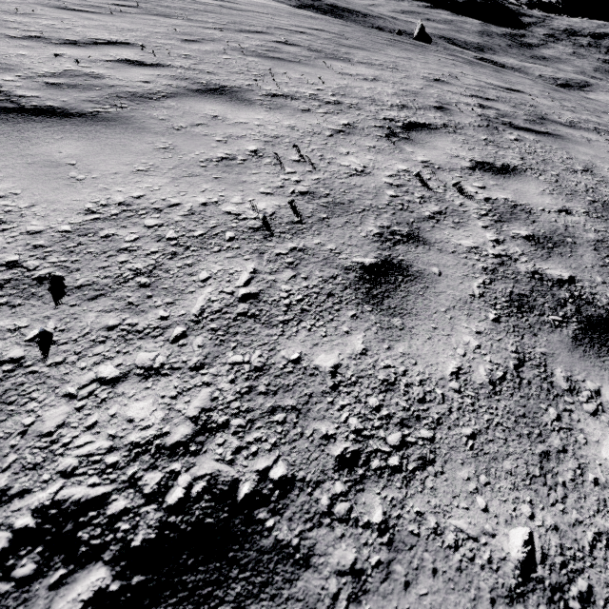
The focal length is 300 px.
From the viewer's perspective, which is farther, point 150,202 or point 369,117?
point 369,117

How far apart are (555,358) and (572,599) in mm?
872

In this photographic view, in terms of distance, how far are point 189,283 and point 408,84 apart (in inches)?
233

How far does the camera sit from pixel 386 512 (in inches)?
32.7

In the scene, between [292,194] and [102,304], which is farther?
[292,194]

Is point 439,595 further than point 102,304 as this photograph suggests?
No

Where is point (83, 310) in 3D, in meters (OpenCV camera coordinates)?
(-0.81, 0.02, 1.12)

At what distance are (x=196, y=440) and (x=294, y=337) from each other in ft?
1.58

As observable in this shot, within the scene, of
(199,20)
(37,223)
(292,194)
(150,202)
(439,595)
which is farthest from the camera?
(199,20)

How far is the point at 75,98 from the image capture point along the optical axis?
2.55 m

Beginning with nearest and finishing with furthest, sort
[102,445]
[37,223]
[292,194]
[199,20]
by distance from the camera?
[102,445] < [37,223] < [292,194] < [199,20]

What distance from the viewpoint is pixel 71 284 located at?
120 centimetres

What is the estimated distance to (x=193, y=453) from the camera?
849 millimetres

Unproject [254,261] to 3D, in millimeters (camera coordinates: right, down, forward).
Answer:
(-237, -206, 1447)

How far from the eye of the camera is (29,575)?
2.12 feet

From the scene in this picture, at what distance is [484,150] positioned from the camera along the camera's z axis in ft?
10.7

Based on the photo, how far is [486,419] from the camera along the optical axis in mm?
1075

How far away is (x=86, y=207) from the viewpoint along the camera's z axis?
155 centimetres

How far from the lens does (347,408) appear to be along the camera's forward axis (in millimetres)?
1013

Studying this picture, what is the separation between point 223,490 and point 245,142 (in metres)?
2.43

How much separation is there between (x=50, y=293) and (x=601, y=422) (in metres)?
2.14

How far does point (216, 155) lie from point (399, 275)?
62.1 inches

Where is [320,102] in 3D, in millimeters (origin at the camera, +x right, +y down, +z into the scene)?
(183, -2363, 3559)
